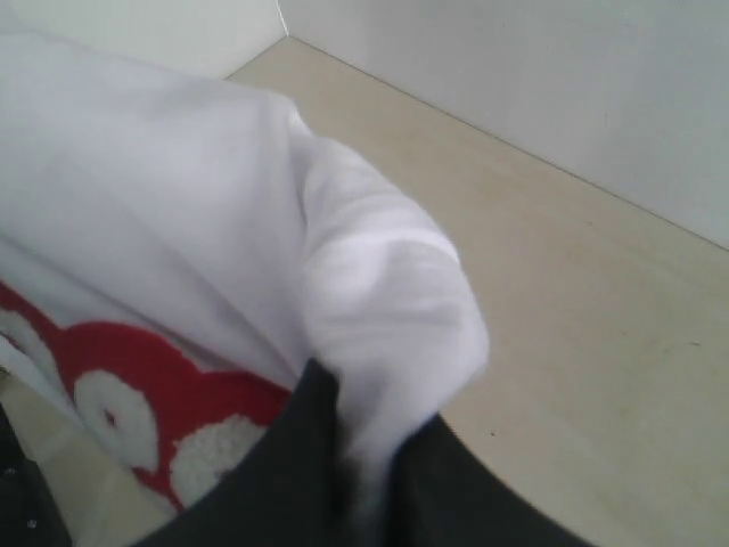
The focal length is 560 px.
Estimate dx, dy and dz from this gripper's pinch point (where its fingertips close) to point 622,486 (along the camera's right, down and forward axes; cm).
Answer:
(22.8, 17.4, 37.6)

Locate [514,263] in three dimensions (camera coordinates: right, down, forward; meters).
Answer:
(0.177, 0.015, 0.657)

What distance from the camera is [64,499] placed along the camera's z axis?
1.995 ft

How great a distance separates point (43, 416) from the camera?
0.678 m

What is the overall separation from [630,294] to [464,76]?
330mm

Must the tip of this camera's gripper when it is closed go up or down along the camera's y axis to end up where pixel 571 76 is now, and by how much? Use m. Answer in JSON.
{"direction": "up", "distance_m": 0.215}

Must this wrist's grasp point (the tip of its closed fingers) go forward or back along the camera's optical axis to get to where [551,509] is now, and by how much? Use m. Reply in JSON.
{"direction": "forward", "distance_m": 0.376}

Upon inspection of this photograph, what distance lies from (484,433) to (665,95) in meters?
0.364

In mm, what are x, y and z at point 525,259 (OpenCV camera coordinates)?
(191, 10, 658)

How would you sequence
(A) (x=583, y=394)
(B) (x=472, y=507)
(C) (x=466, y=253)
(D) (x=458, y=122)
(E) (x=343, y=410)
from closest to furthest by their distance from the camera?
1. (B) (x=472, y=507)
2. (E) (x=343, y=410)
3. (A) (x=583, y=394)
4. (C) (x=466, y=253)
5. (D) (x=458, y=122)

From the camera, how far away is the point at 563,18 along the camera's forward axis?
55.3cm

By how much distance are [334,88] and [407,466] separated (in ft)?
2.953

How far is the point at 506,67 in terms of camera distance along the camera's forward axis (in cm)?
65.3

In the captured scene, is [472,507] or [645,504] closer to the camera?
[472,507]

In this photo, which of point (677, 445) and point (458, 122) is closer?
point (677, 445)

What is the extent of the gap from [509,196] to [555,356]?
0.225 metres

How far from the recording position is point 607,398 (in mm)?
543

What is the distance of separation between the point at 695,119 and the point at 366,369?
1.780 feet

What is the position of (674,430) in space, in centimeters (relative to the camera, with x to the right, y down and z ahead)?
(28.3, 16.3, 51.4)

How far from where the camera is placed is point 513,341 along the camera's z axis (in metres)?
0.599

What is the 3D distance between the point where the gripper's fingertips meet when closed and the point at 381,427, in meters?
0.032

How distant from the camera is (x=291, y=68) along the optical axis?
3.239 feet

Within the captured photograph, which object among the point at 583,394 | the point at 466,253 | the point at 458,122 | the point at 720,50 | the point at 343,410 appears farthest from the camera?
the point at 458,122

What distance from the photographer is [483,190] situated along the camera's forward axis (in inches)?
28.86

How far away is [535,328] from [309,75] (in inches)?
23.34

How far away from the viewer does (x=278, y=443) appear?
8.3 cm
